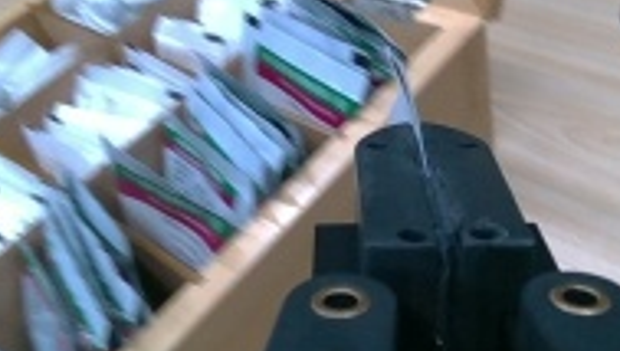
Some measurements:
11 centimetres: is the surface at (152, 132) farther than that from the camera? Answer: Yes
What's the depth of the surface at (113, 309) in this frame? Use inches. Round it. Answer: Its depth is about 8 inches.
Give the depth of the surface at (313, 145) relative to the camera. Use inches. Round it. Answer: Maybe 10 inches.
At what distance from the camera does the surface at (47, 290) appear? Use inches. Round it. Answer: Roughly 9 inches.
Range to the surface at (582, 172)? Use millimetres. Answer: Approximately 311 millimetres.
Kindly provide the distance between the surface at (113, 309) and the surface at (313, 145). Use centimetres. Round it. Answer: Roughly 9 centimetres.
